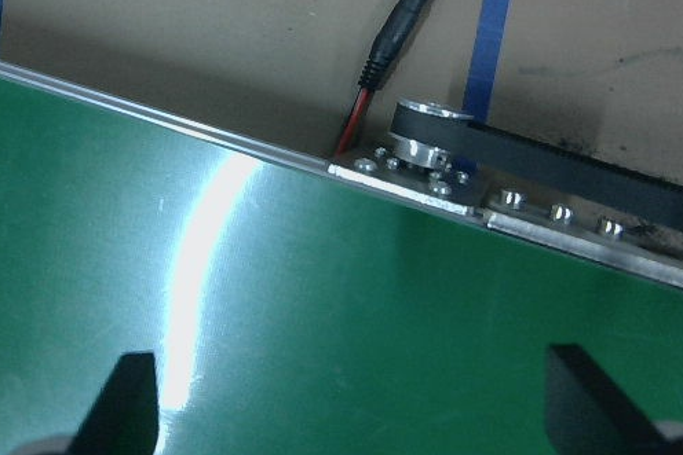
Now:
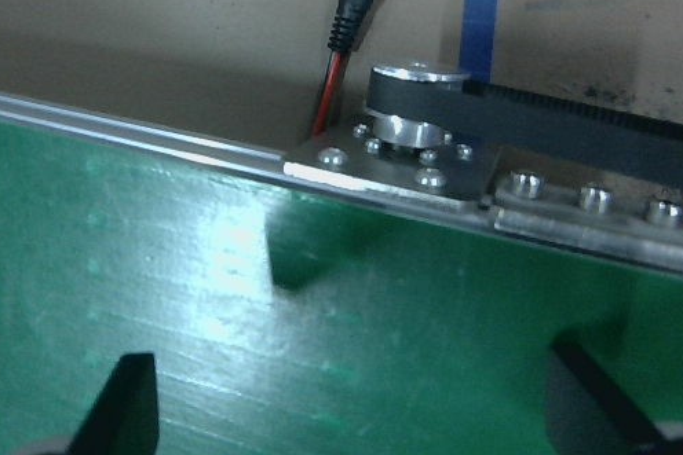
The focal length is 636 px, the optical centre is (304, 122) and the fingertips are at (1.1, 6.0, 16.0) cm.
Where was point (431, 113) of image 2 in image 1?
[443, 140]
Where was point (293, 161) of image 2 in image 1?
[337, 164]
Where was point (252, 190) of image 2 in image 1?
[301, 183]
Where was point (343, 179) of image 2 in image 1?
[374, 181]
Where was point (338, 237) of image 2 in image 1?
[364, 224]
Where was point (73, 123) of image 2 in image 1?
[149, 115]
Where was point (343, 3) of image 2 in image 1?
[375, 50]
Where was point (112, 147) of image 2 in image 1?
[184, 138]
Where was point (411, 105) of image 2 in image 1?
[427, 132]
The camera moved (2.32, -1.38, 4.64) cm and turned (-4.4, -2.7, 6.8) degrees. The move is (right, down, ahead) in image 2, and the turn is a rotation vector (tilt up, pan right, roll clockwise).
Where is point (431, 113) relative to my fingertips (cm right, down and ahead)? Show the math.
Match in image 1: (443, 140)
Lens distortion: small
Without the rotation = (443, 140) rotated by (4.4, 2.7, -6.8) degrees = (473, 73)
Parallax in x = 473 - 431 = 42 px
Pixels from centre = 473 - 304 = 169 px
Depth = (focal length * move right - pixels from centre * move ahead) / parallax = (636 * 2.32 - 169 * 4.64) / 42 = (1475.52 - 784.16) / 42 = 691.36 / 42 = 16.5 cm
Right of the camera = (x - centre x) * depth / focal length = (431 - 304) * 16.5 / 636 = 3.3 cm
Down from the camera = (y - centre y) * depth / focal length = (113 - 122) * 16.5 / 636 = -0.2 cm
Offset = (right, down, depth) - fingertips = (3.3, -0.2, 16.5) - (1.1, 6.0, 16.0) = (2.2, -6.2, 0.5) cm
Is that point where the fingertips would close? no
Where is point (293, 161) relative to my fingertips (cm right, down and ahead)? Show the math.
Match in image 1: (337, 164)
Lens distortion: small
Without the rotation = (337, 164) rotated by (4.4, 2.7, -6.8) degrees = (369, 109)
Parallax in x = 369 - 293 = 76 px
Pixels from centre = 369 - 304 = 65 px
Depth = (focal length * move right - pixels from centre * move ahead) / parallax = (636 * 2.32 - 65 * 4.64) / 76 = (1475.52 - 301.6) / 76 = 1173.92 / 76 = 15.4 cm
Right of the camera = (x - centre x) * depth / focal length = (293 - 304) * 15.4 / 636 = -0.3 cm
Down from the camera = (y - centre y) * depth / focal length = (161 - 122) * 15.4 / 636 = 0.9 cm
Offset = (right, down, depth) - fingertips = (-0.3, 0.9, 15.4) - (1.1, 6.0, 16.0) = (-1.4, -5.1, -0.6) cm
Is that point where the fingertips would close? no
